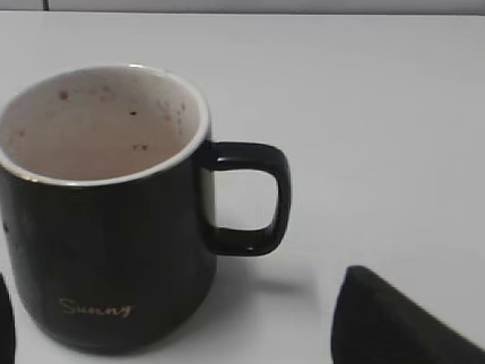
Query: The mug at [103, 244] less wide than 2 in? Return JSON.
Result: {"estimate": false}
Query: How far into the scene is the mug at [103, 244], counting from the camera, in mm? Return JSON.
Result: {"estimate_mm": 186}
